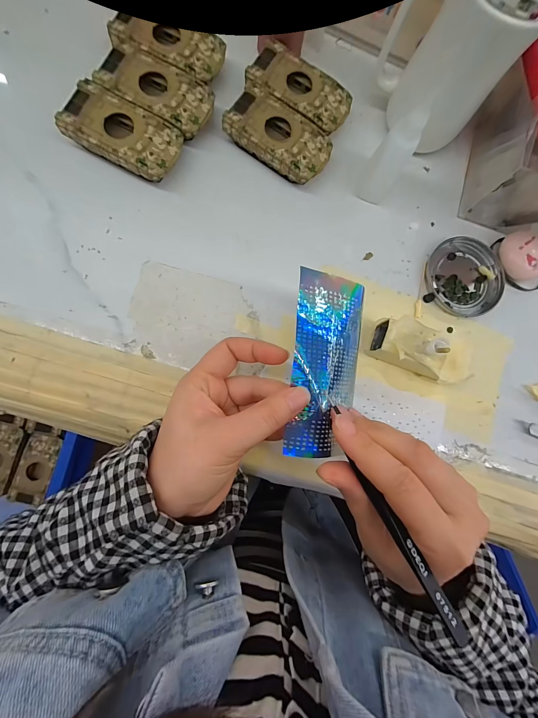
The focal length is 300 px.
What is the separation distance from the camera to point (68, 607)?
0.15 meters

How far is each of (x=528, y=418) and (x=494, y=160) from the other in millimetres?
248

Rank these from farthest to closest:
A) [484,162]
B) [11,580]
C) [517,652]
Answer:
[484,162] > [517,652] > [11,580]

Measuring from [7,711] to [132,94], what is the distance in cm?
39.1

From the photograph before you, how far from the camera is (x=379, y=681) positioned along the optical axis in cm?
17.3

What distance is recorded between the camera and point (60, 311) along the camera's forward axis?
255mm

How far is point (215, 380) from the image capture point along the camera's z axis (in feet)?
0.65

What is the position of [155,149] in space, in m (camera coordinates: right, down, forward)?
(-0.097, -0.180, 0.256)

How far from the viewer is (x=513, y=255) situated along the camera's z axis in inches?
11.47

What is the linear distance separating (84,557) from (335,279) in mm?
225

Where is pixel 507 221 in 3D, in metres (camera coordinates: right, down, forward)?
(0.240, -0.138, 0.300)

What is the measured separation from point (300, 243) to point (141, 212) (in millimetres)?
148

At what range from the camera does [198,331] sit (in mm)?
267

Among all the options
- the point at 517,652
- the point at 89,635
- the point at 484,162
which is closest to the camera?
the point at 89,635

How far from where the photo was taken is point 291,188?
288 millimetres

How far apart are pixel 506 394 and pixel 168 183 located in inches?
15.08

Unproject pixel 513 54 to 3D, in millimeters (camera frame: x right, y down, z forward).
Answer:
(186, -232, 228)

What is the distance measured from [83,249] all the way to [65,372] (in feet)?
0.36

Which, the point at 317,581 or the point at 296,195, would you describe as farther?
the point at 296,195

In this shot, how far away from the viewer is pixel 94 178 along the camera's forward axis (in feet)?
0.88

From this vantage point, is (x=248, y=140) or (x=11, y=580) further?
(x=248, y=140)

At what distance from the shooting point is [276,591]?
0.695 ft
